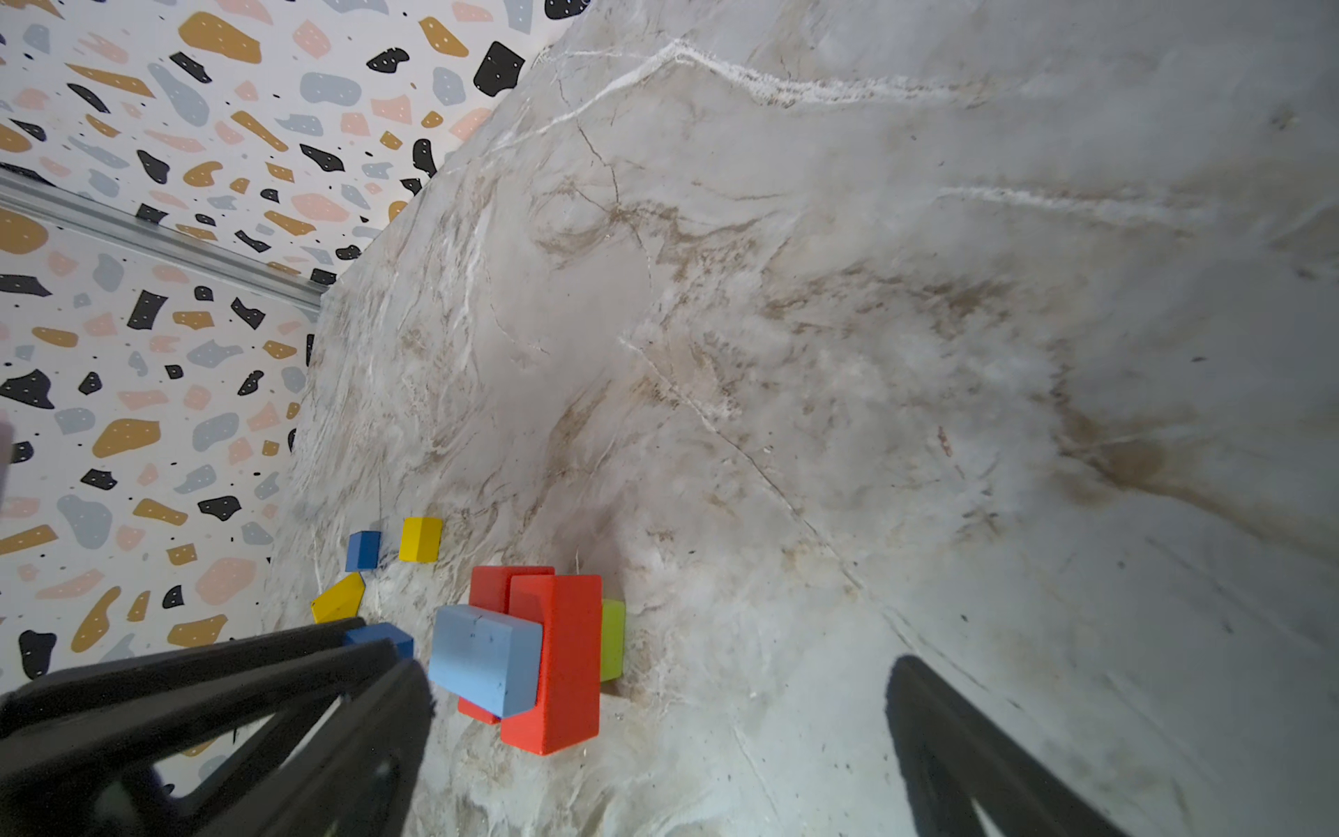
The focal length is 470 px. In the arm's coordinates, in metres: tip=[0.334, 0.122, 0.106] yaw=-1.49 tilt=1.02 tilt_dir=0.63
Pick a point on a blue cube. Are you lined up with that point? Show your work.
Blue cube: pixel (485, 646)
Spot straight below the gripper: (830, 646)
Error right in the picture ≈ -0.113 m
Error up in the picture ≈ -0.001 m
Picture right, in the arm's axes = (cos(yaw), sin(yaw)) = (cos(-1.49), sin(-1.49)) = (0.081, -0.997)
Picture up, in the arm's axes = (-sin(yaw), cos(yaw)) = (0.997, 0.081)
Move = error right * picture right + error up * picture up = -0.113 * (0.081, -0.997) + (-0.001) * (0.997, 0.081) = (-0.010, 0.113) m
Goal = tip + move = (0.334, 0.122) + (-0.010, 0.113) = (0.324, 0.235) m
Distance to move = sqrt((-0.010)^2 + 0.113^2) = 0.113 m
Lined up (within 0.02 m)? 0.113 >= 0.02, so no
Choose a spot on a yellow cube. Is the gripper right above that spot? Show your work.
Yellow cube: pixel (337, 602)
Spot straight below the gripper: (830, 646)
Error right in the picture ≈ -0.423 m
Error up in the picture ≈ 0.013 m
Picture right, in the arm's axes = (cos(yaw), sin(yaw)) = (cos(-1.49), sin(-1.49)) = (0.081, -0.997)
Picture up, in the arm's axes = (-sin(yaw), cos(yaw)) = (0.997, 0.081)
Move = error right * picture right + error up * picture up = -0.423 * (0.081, -0.997) + 0.013 * (0.997, 0.081) = (-0.021, 0.423) m
Goal = tip + move = (0.334, 0.122) + (-0.021, 0.423) = (0.313, 0.545) m
Distance to move = sqrt((-0.021)^2 + 0.423^2) = 0.424 m
Lined up (within 0.02 m)? 0.424 >= 0.02, so no
